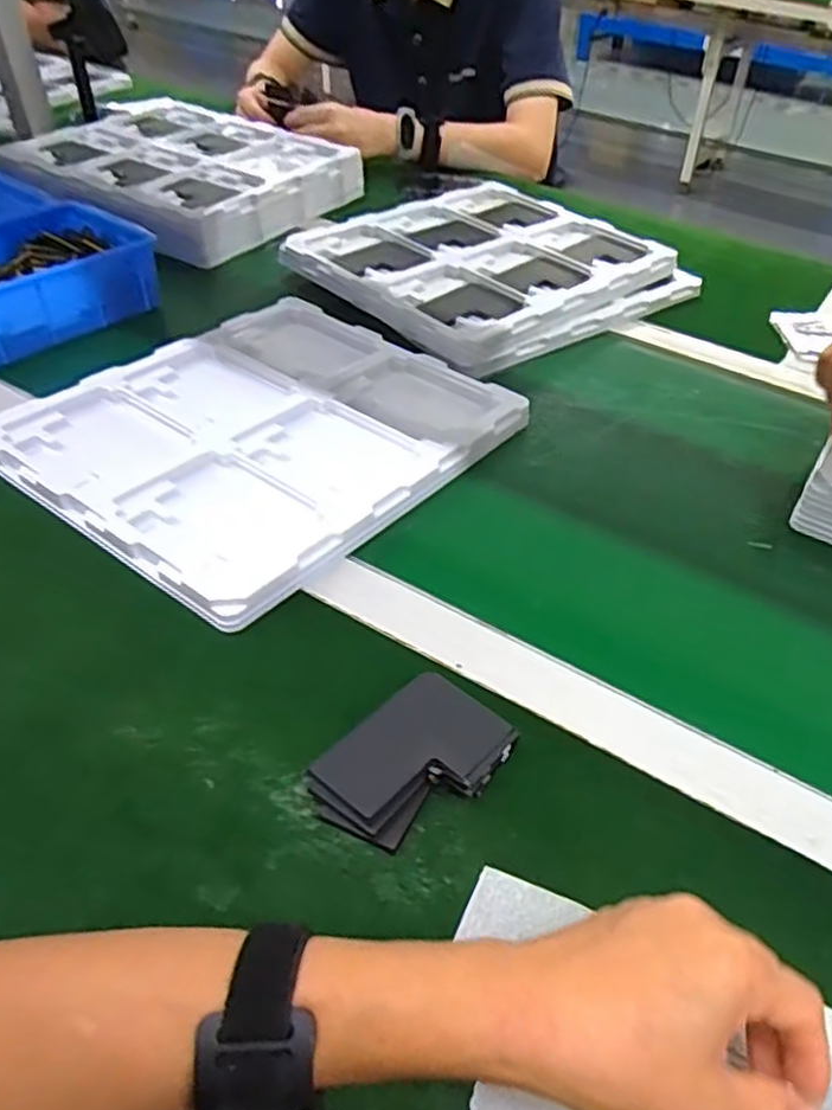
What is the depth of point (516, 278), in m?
0.791
